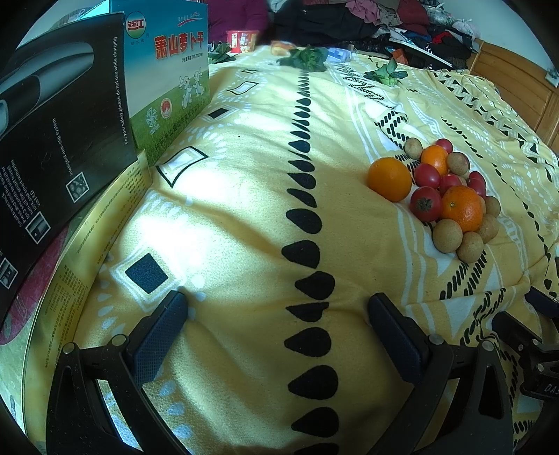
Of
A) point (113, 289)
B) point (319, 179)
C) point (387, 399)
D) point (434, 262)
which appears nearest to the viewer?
point (387, 399)

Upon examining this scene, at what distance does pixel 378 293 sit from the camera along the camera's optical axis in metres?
0.088

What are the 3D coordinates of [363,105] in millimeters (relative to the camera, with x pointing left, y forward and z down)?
(-115, 238, -172)

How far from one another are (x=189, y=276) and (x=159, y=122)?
145 millimetres

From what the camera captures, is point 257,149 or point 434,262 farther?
point 257,149

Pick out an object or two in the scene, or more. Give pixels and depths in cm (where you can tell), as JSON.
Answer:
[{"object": "large orange", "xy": [389, 180], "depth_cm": 13.4}, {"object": "red cup", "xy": [241, 40]}, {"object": "red tomato", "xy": [425, 203], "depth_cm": 12.4}, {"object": "yellow patterned blanket", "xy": [245, 217], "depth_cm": 11.1}, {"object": "blue-and-green printed box", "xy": [167, 77], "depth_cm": 13.7}, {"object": "black box", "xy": [59, 115]}]

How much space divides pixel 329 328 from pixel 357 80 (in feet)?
1.733

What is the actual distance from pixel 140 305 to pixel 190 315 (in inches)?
1.07

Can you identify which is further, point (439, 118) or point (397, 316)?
point (439, 118)

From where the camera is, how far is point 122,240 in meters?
0.102

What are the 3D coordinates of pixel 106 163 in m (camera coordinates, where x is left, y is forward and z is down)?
(0.094, 0.084, -0.038)

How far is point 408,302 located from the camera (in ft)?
0.301

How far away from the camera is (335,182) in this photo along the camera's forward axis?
0.459 feet

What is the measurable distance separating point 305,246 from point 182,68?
0.213 metres

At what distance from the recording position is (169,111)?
0.523 feet

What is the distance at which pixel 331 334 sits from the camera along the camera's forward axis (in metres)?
0.081

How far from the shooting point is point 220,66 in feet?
1.348

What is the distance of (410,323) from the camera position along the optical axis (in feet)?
0.221
